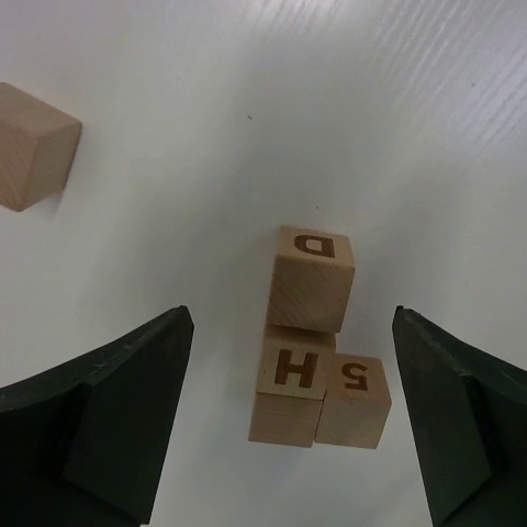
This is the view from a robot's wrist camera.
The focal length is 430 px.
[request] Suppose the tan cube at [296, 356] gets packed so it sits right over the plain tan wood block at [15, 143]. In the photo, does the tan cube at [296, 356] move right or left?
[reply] left
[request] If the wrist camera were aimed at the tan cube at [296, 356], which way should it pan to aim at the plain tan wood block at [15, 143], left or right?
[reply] left
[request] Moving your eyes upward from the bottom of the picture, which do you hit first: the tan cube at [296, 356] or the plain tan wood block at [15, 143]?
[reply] the tan cube
